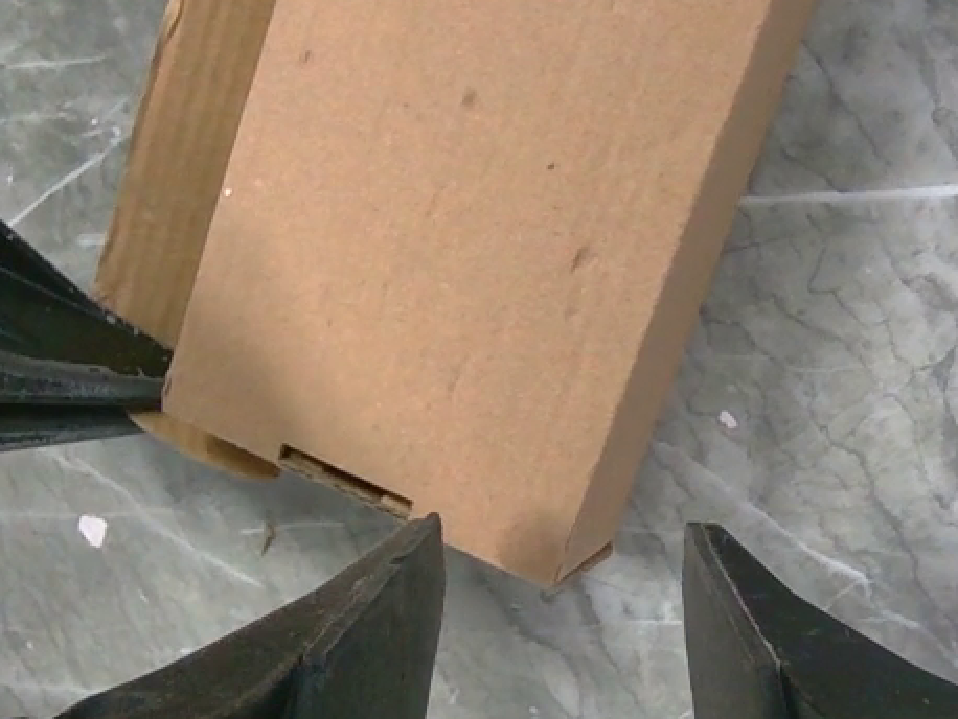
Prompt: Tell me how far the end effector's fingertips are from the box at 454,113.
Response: around 8.0 cm

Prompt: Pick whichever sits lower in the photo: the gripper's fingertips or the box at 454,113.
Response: the gripper's fingertips

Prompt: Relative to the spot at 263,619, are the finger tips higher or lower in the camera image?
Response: higher

